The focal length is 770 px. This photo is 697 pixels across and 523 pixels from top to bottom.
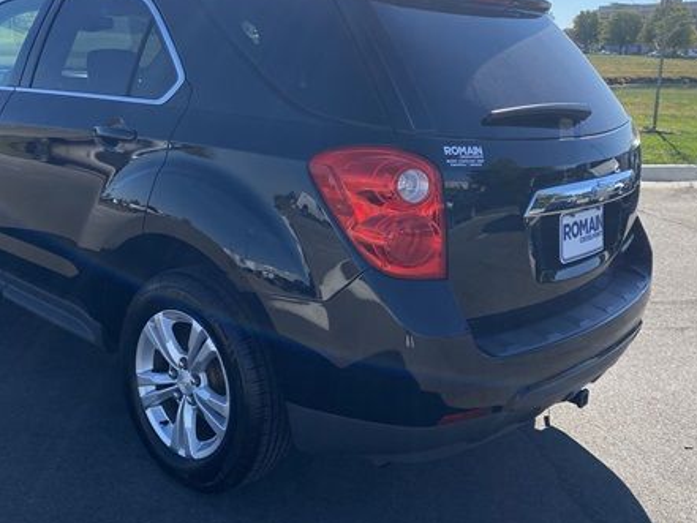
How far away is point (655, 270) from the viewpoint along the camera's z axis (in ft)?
19.2

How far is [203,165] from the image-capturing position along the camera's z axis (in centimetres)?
258

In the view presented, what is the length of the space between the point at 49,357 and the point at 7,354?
210mm

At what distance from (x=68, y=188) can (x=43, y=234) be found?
0.33 m

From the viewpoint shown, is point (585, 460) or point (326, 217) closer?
point (326, 217)

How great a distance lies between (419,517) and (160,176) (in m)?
1.50

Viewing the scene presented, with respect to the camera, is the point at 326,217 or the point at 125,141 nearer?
the point at 326,217

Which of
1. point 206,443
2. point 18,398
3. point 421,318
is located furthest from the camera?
point 18,398

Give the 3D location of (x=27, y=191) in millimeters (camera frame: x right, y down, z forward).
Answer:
(-1392, -300, 3269)

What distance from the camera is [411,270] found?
2284 mm

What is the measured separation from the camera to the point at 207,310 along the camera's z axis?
2.57 m

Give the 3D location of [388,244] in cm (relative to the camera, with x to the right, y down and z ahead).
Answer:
(11, -5, 227)

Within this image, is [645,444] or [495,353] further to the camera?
[645,444]

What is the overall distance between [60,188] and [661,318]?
12.0 feet

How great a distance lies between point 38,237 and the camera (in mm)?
3284

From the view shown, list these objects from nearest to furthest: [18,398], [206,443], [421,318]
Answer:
[421,318], [206,443], [18,398]

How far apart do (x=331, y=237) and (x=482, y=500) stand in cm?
125

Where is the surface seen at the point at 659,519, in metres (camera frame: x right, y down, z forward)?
(1.10, 0.91, 2.88)

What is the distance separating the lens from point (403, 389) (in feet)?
7.55

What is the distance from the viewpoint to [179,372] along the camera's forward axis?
9.19 feet

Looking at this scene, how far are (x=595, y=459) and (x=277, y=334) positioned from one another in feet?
5.11

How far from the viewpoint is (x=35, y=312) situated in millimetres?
3332

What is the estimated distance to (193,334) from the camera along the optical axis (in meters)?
2.70
